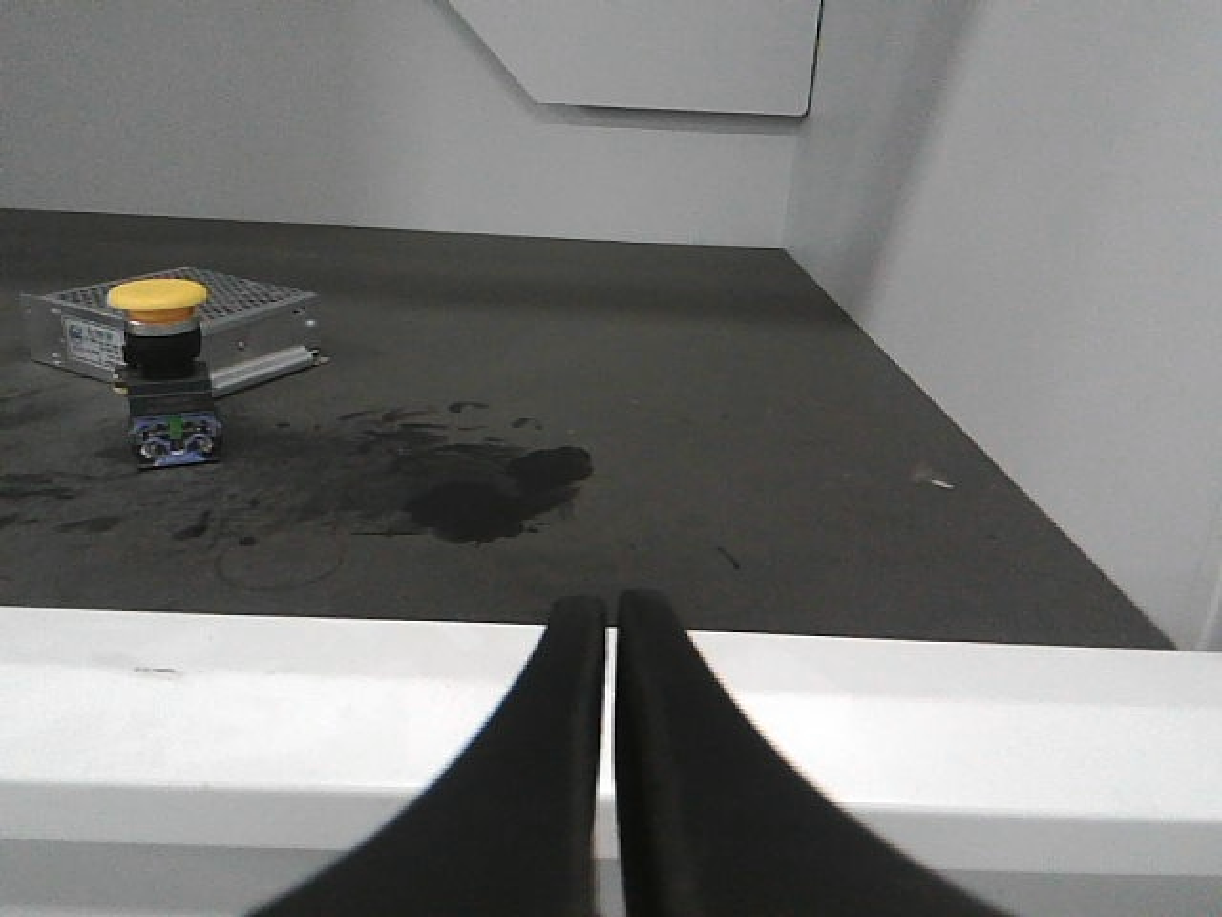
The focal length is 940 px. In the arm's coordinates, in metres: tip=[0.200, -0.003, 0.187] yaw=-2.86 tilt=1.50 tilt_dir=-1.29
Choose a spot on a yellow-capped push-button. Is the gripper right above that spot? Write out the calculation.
Yellow-capped push-button: pixel (159, 300)
Spot straight below the gripper: below the picture
Error right in the picture ≈ -0.178 m
Error up in the picture ≈ 0.275 m
Picture right, in the arm's axes = (cos(yaw), sin(yaw)) = (cos(-2.86), sin(-2.86)) = (-0.961, -0.278)
Picture up, in the arm's axes = (-sin(yaw), cos(yaw)) = (0.278, -0.961)
Move = error right × picture right + error up × picture up = -0.178 × (-0.961, -0.278) + 0.275 × (0.278, -0.961) = (0.248, -0.215) m
Target = tip + move = (0.200, -0.003) + (0.248, -0.215) = (0.448, -0.218) m
Length of the move = √(0.248² + (-0.215)²) = 0.328 m
Lined up (within 0.02 m)? 0.328 ≥ 0.02, so no
